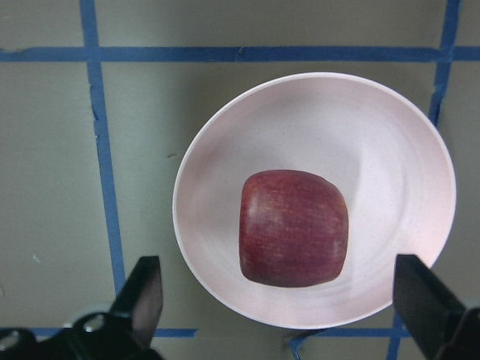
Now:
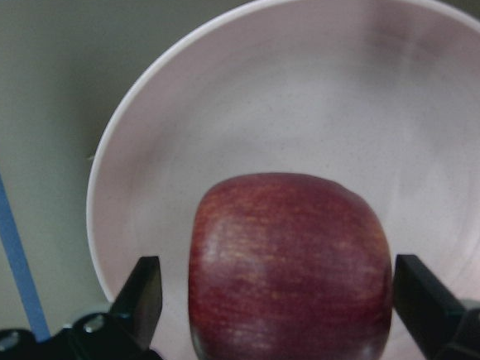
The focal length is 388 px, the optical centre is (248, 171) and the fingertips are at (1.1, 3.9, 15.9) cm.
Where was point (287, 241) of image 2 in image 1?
[294, 202]
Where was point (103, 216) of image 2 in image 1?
[179, 192]
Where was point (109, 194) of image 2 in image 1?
[184, 178]
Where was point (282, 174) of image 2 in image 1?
[291, 170]
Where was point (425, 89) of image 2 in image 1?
[375, 127]
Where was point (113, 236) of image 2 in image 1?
[183, 206]
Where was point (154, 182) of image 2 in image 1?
[209, 173]
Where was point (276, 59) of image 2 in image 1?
[289, 103]
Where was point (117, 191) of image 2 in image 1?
[190, 178]
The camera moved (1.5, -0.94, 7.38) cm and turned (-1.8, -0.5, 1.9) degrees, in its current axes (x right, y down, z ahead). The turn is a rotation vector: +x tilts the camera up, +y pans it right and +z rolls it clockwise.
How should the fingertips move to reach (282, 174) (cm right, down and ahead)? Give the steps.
Same point in image 1: (291, 170)
Lens distortion: small
Corrected for the turn = (291, 170) rotated by (1.8, 0.5, -1.9) degrees = (294, 156)
Shift in y = 156 - 174 = -18 px
Pixels from centre = 156 - 171 = -15 px
Depth = (focal length * move down - pixels from centre * move ahead) / shift = (388 * (-0.94) - (-15) * 7.38) / (-18) = (-364.72 - (-110.7)) / (-18) = -254.02 / (-18) = 14.1 cm
Right of the camera = (x - centre x) * depth / focal length = (282 - 248) * 14.1 / 388 = 1.2 cm
Down from the camera = (y - centre y) * depth / focal length = (174 - 171) * 14.1 / 388 = 0.1 cm
Offset = (right, down, depth) - fingertips = (1.2, 0.1, 14.1) - (1.1, 3.9, 15.9) = (0.1, -3.8, -1.8) cm
Would closing now pinch that exact spot? no
